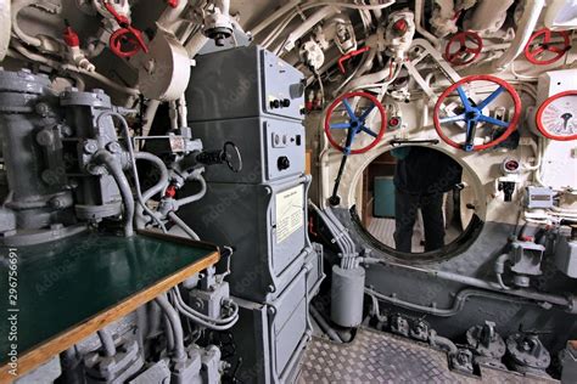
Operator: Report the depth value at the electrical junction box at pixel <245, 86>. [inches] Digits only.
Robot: 40
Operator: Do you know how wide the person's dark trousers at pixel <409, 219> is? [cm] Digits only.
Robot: 37
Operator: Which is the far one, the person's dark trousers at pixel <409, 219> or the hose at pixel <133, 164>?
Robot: person's dark trousers
